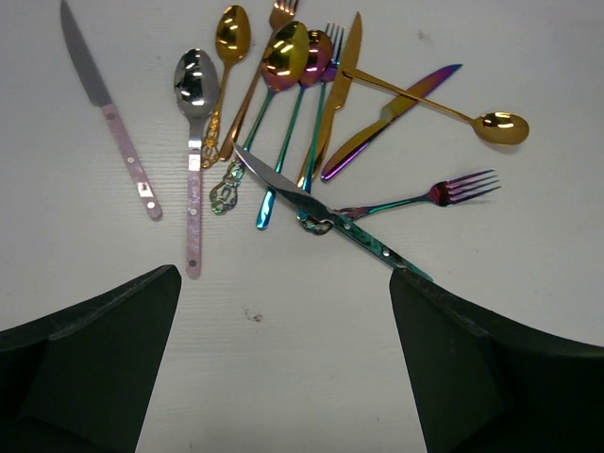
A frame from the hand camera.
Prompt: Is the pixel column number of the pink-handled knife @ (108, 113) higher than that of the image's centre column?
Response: no

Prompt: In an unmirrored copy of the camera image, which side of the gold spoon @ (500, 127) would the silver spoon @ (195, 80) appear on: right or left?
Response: left

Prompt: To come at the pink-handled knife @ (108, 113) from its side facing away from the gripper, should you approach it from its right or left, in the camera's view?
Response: left

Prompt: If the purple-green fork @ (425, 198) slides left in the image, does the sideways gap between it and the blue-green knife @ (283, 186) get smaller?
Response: yes

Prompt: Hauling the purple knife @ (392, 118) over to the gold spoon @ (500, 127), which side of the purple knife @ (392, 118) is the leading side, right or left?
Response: right

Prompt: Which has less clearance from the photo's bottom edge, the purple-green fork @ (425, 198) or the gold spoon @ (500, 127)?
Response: the purple-green fork

